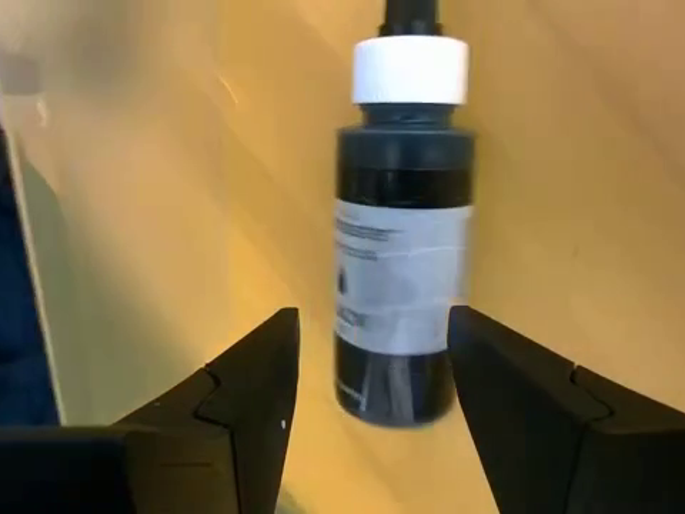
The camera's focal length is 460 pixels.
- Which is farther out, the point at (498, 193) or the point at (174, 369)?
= point at (174, 369)
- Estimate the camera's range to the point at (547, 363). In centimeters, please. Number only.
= 7.5
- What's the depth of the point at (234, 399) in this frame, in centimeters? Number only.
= 6.5
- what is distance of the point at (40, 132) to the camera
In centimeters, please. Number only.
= 21.1
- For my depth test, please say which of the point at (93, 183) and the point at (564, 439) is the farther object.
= point at (93, 183)
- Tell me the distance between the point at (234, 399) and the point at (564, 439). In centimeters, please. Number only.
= 4.5
